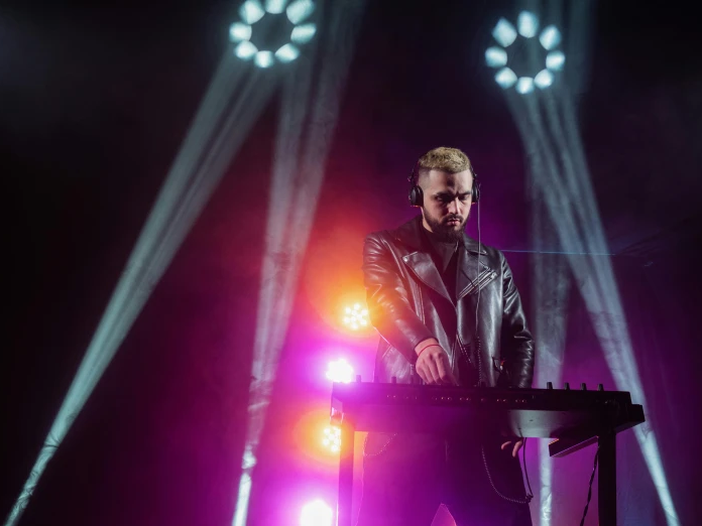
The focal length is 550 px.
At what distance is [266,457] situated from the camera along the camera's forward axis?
421 centimetres

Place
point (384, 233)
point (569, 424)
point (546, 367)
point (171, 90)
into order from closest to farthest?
point (569, 424)
point (384, 233)
point (171, 90)
point (546, 367)

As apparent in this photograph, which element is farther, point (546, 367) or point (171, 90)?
point (546, 367)

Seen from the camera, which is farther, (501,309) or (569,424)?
(501,309)

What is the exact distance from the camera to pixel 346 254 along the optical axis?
4827mm

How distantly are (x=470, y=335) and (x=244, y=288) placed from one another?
2.88 m

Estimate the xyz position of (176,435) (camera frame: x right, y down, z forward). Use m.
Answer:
(-1.31, 1.30, 4.20)

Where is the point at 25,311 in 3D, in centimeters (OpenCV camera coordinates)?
(-247, 37, 428)

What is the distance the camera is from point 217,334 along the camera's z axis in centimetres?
452

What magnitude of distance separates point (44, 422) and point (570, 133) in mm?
4343

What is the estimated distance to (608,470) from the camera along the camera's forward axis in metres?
1.48

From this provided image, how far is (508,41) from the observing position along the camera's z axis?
11.7ft

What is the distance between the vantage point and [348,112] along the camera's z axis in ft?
13.4

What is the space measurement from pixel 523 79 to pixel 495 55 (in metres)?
0.32

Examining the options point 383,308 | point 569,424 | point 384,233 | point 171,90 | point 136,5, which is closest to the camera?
point 569,424

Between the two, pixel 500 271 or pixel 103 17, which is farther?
pixel 103 17

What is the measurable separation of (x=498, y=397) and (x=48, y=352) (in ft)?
12.7

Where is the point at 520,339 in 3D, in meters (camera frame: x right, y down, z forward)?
(0.71, 0.32, 2.30)

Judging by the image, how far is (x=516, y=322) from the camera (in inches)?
92.2

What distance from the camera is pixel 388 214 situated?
4864 millimetres

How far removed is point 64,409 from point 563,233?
13.8ft

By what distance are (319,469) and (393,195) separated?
89.9 inches

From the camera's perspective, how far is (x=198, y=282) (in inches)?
183
